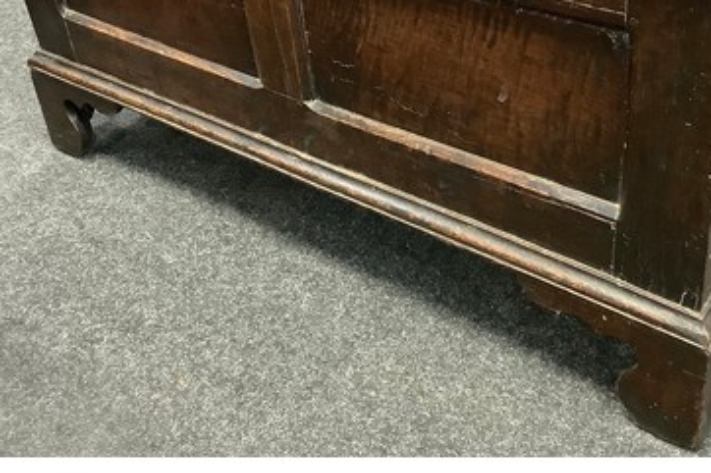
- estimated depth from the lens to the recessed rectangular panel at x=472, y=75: 1.83 meters
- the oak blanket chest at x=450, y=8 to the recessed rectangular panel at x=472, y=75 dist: 0.09 meters
